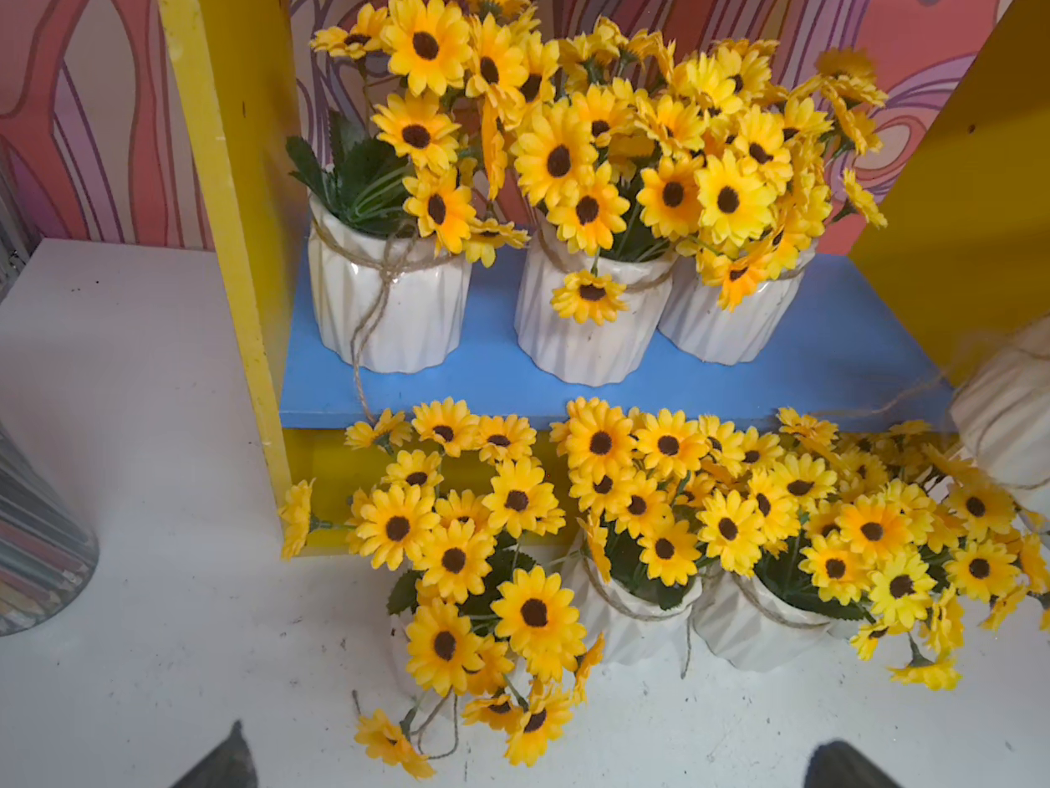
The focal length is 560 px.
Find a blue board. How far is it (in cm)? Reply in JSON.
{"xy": [838, 362], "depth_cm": 42.4}
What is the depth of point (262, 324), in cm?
25.7
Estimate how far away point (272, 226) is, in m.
0.28
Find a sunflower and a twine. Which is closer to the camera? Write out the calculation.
Sunflower: at (425, 34), depth ≈ 22.2 cm
Twine: at (392, 268), depth ≈ 27.9 cm
Compare the depths: 22.2 < 27.9
Answer: sunflower
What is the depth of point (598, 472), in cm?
27.9
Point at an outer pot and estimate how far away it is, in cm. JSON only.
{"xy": [415, 338], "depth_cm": 31.3}
